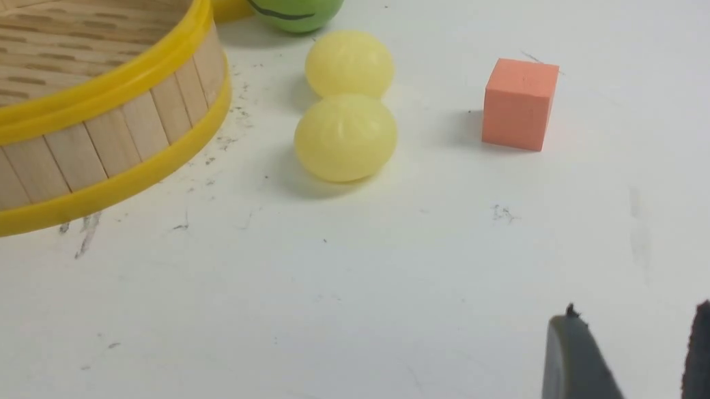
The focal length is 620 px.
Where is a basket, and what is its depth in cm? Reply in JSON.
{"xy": [87, 86], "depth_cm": 29.3}
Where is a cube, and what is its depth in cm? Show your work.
Location: (521, 86)
Endpoints: (510, 146), (525, 61)
Apparent span = sqrt((525 - 510)**2 + (146 - 61)**2) = 86 px
Actual span ~ 4.8 cm
Distance from the camera = focal length * actual span / apparent span = 620 * 4.8 / 86 = 34.6 cm
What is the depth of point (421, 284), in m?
0.29
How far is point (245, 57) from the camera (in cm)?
44.6
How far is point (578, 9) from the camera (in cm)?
48.3
